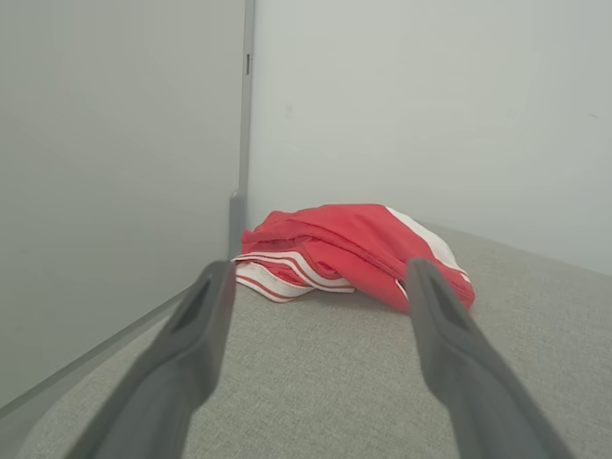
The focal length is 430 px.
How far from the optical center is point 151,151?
71.6 centimetres

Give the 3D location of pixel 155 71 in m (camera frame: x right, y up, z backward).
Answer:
(-0.231, 0.241, -0.677)

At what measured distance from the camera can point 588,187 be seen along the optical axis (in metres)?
0.613

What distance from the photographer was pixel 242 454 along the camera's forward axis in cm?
25.8

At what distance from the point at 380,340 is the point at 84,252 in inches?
19.99

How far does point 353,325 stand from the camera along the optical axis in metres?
0.358

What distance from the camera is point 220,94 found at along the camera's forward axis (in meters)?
0.817

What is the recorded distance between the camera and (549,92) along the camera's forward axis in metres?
0.606

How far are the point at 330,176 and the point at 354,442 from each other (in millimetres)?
638

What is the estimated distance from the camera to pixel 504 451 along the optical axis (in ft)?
0.190

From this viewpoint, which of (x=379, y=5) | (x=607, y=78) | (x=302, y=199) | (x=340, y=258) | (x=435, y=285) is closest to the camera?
(x=435, y=285)

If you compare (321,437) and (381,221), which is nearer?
(321,437)

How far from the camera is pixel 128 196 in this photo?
701 mm

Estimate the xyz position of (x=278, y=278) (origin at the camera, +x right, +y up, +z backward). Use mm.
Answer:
(-25, -45, -387)

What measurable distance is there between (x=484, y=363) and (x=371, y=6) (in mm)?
748

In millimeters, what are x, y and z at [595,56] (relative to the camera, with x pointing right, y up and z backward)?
(396, 238, -562)

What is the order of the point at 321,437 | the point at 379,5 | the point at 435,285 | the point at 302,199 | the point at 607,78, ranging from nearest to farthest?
the point at 435,285 → the point at 321,437 → the point at 607,78 → the point at 379,5 → the point at 302,199

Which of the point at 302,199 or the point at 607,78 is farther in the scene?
the point at 302,199

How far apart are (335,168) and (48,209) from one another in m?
0.480

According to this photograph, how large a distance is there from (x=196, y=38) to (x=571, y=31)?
0.569 m

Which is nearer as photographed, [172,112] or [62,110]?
[62,110]

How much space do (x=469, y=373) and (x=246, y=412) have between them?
0.804 ft

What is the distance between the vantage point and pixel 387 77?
727mm
